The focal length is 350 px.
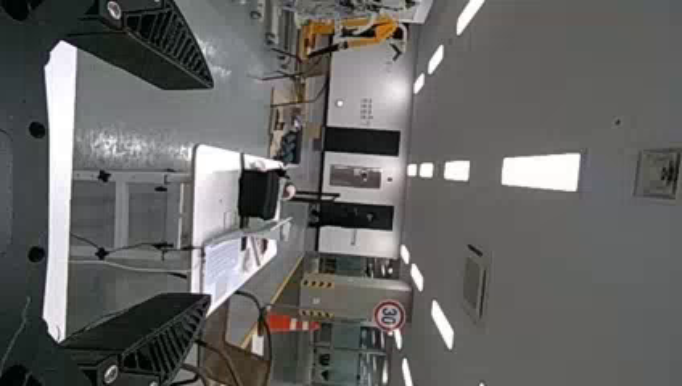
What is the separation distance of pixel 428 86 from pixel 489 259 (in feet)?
16.972

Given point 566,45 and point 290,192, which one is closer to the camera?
point 290,192

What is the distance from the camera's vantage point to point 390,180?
32.031 ft

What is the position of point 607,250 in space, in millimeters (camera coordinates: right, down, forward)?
(1591, 351, 2065)

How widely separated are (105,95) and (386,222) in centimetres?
865.6

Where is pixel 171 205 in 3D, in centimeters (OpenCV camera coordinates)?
(-109.6, 8.6, 223.6)

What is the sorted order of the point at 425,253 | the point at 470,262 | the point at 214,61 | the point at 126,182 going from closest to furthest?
the point at 126,182, the point at 214,61, the point at 470,262, the point at 425,253

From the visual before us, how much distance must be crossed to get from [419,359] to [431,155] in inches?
158.70

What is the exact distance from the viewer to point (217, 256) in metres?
1.258

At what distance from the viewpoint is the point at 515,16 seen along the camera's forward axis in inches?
143.56

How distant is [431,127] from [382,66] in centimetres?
306.7

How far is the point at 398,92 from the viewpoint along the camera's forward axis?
951.1cm

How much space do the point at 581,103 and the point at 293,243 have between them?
236.59 inches

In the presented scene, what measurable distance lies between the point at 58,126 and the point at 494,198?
392.6 centimetres

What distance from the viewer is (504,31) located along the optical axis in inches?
154.94

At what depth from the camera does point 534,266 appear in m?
2.876

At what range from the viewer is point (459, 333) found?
4.604 meters

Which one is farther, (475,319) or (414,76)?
(414,76)

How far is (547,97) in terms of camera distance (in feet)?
9.468

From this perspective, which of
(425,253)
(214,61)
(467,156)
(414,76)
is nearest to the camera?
(214,61)

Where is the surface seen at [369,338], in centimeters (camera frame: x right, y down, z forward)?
(79.2, 420.9, 993.5)

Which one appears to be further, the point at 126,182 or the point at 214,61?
the point at 214,61

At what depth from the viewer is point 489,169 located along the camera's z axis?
4.029 metres
